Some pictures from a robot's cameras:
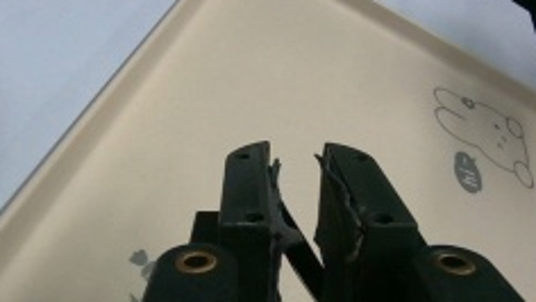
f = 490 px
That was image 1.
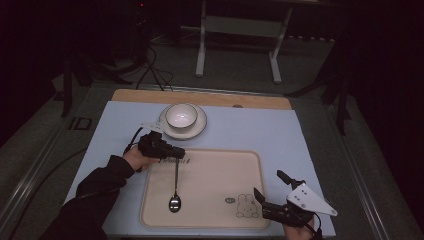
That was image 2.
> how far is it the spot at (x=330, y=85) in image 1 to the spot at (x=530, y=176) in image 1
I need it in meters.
roughly 0.140 m
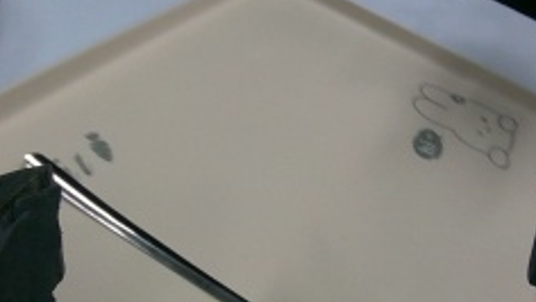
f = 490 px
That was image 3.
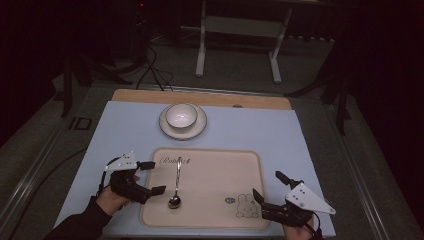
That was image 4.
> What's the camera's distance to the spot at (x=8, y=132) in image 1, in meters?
roughly 0.177 m
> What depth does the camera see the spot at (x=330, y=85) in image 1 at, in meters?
roughly 0.280 m
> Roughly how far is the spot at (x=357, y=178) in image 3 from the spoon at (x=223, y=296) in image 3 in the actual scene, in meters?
roughly 0.108 m
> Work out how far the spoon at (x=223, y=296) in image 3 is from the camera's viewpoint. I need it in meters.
roughly 0.190 m
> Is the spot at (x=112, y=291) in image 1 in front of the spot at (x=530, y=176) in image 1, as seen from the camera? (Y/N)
Y
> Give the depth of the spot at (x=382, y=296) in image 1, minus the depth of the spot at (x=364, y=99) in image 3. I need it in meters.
-0.245 m
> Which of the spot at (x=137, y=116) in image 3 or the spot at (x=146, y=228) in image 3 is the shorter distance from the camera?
the spot at (x=146, y=228) in image 3
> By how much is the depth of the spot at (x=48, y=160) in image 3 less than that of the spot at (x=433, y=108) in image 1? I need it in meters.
0.095 m
